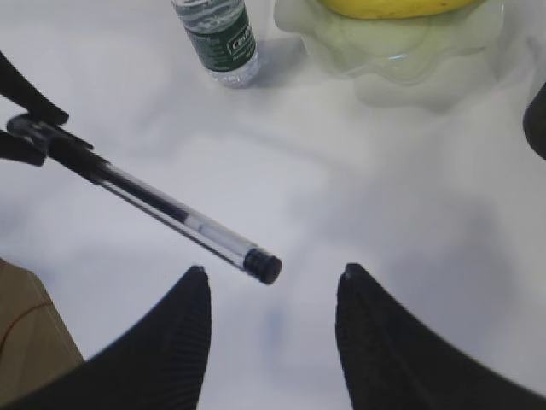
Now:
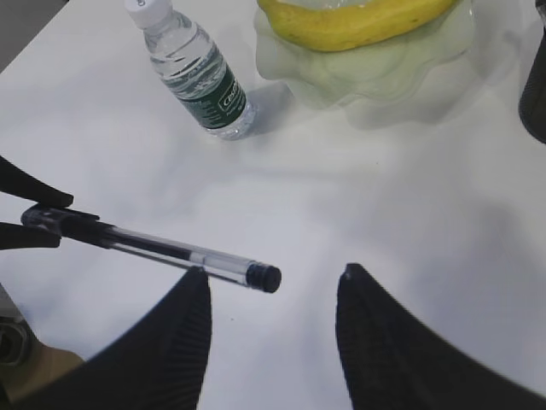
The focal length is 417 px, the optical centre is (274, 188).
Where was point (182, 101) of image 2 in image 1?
[190, 33]
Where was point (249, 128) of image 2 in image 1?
[252, 79]
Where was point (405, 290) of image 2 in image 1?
[377, 270]
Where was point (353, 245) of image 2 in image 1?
[335, 217]
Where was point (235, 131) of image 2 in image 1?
[237, 80]
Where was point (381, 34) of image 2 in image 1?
[407, 11]
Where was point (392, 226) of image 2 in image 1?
[377, 207]
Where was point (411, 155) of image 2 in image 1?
[410, 140]
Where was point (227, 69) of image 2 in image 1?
[243, 10]
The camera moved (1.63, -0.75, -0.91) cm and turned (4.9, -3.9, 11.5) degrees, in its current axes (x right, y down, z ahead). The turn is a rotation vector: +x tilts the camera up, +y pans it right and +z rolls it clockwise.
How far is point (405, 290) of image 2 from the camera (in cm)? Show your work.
Match in image 1: (377, 270)
Lens distortion: small
Corrected for the turn = (377, 270) rotated by (-4.9, 3.9, -11.5) degrees = (428, 283)
Disparity in x = 428 − 405 = 23 px
Pixels from centre = 428 − 274 = 154 px
Depth = (focal length × move right − pixels from centre × move ahead) ÷ disparity = (417 × 1.63 − 154 × (-0.91)) ÷ 23 = (679.71 − (-140.14)) ÷ 23 = 819.85 ÷ 23 = 35.6 cm
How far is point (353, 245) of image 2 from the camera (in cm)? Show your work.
Match in image 1: (335, 217)
Lens distortion: small
Corrected for the turn = (335, 217) rotated by (-4.9, 3.9, -11.5) degrees = (373, 238)
Disparity in x = 373 − 353 = 20 px
Pixels from centre = 373 − 274 = 99 px
Depth = (focal length × move right − pixels from centre × move ahead) ÷ disparity = (417 × 1.63 − 99 × (-0.91)) ÷ 20 = (679.71 − (-90.09)) ÷ 20 = 769.8 ÷ 20 = 38.5 cm
